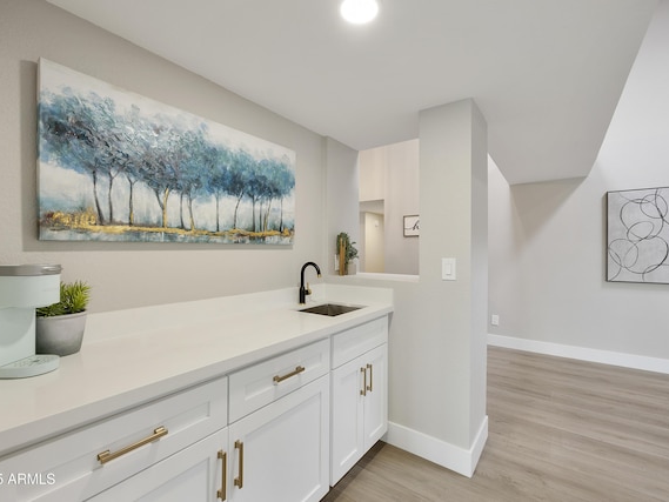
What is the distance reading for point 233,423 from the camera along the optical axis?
114 centimetres

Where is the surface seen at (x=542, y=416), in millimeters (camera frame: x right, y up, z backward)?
(1639, -1302, -2414)

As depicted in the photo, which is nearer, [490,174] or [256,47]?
[256,47]

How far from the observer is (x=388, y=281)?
215cm

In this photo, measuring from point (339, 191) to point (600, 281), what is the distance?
329 cm

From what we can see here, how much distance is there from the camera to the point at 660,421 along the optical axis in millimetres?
2306

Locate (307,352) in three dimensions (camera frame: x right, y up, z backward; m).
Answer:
(-0.12, -0.47, -1.46)

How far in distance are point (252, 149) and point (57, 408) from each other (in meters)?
1.56

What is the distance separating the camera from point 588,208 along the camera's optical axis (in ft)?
11.8

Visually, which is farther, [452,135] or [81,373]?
[452,135]

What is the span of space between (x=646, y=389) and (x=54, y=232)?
4.49 meters

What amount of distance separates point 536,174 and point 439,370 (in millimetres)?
2900

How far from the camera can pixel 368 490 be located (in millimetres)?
1700

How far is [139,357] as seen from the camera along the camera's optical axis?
1.13m

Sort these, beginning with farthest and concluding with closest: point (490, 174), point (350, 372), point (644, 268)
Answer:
point (490, 174) > point (644, 268) > point (350, 372)

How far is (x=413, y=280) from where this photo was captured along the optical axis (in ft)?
6.93

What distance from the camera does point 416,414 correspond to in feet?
6.64

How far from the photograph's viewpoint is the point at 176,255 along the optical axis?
5.36 ft

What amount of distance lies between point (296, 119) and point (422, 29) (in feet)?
3.66

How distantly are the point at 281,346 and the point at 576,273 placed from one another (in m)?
3.93

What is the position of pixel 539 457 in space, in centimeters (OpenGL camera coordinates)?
(129, -130, -193)

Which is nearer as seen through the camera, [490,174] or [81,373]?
[81,373]

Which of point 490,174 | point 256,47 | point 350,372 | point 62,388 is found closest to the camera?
point 62,388
